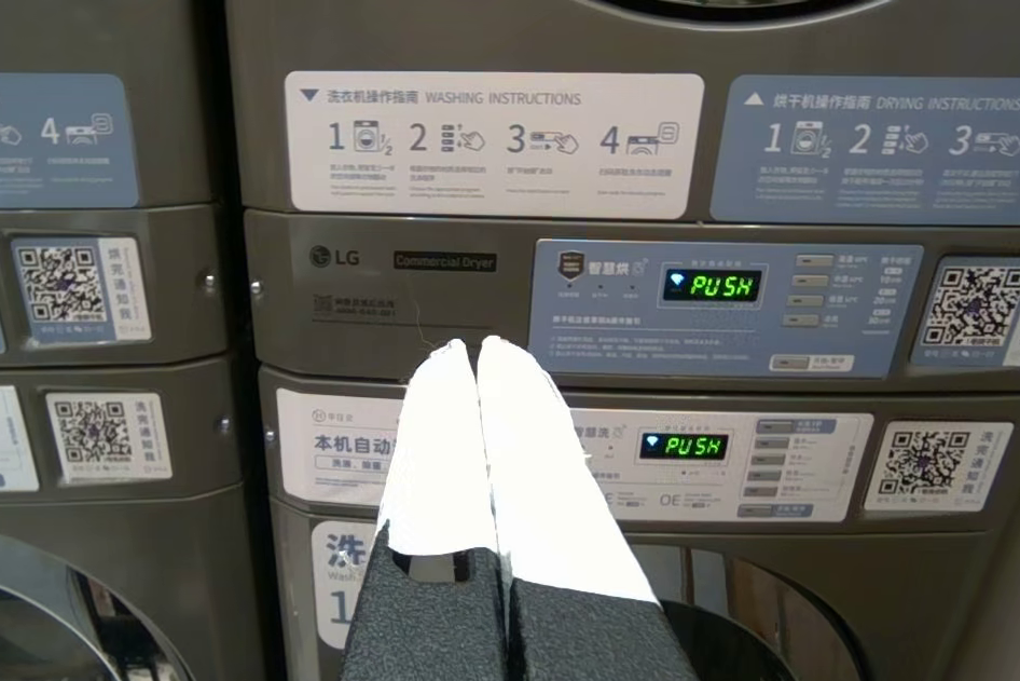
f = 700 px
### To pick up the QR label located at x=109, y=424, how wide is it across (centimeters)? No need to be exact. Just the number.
10

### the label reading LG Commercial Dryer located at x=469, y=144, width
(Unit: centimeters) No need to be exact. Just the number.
9

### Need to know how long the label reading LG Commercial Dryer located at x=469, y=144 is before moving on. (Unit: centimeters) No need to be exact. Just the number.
28

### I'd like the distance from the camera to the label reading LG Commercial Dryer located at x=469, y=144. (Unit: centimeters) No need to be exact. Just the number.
49

